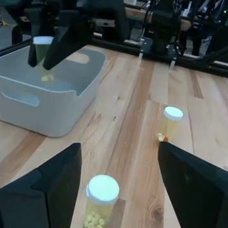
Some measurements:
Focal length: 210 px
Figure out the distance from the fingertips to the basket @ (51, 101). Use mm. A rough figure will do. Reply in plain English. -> The distance separating the basket @ (51, 101) from the fingertips is 177 millimetres.
